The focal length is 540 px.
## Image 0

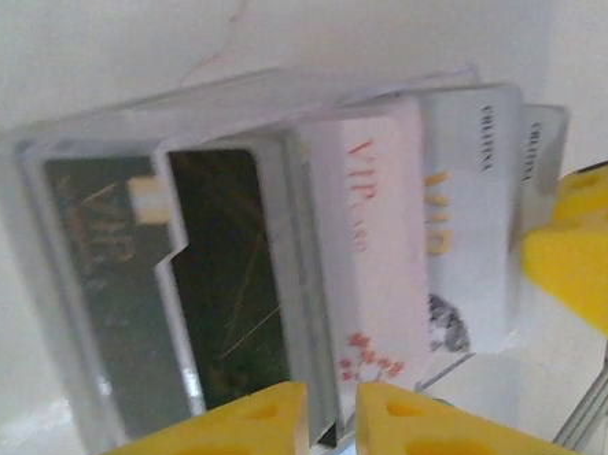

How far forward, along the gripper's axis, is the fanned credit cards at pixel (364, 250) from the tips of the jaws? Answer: about 2.3 in
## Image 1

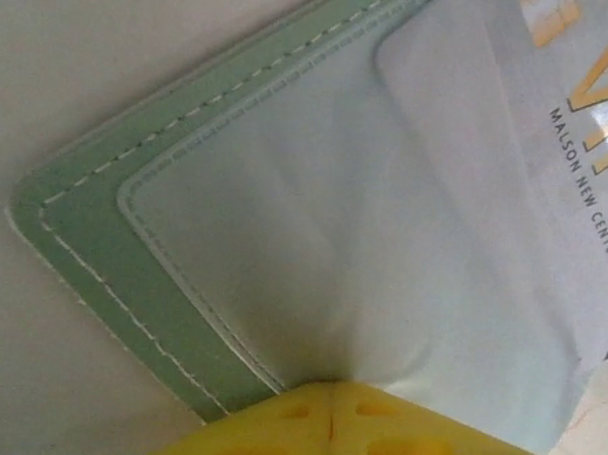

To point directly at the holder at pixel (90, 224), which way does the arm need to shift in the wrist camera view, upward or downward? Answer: up
